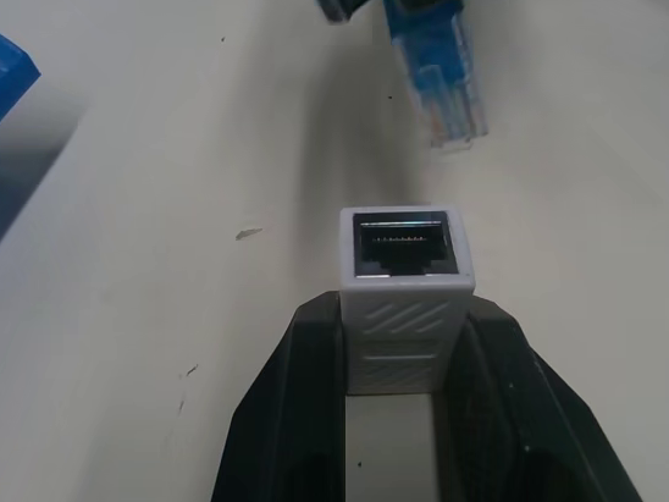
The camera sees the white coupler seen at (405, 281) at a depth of 0.07 metres.
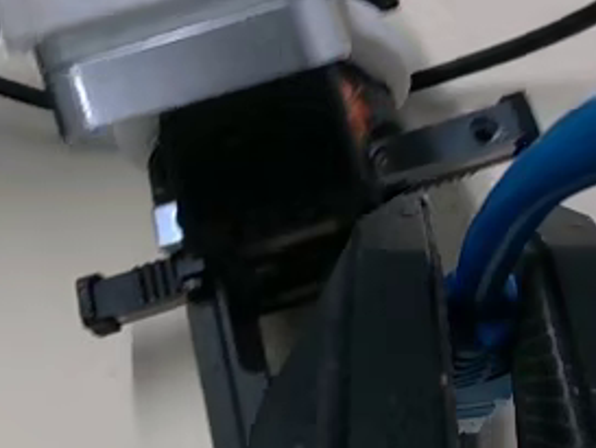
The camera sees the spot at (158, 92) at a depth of 0.12 metres.
